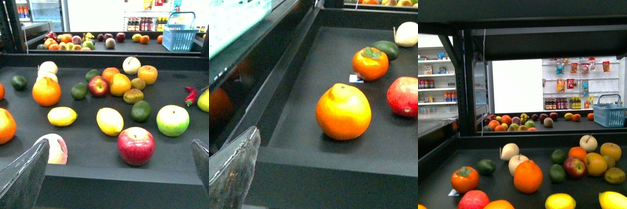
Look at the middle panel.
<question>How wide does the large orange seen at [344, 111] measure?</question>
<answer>About 3.7 inches across.</answer>
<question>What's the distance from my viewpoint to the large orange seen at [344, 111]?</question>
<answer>Roughly 15.1 inches.</answer>
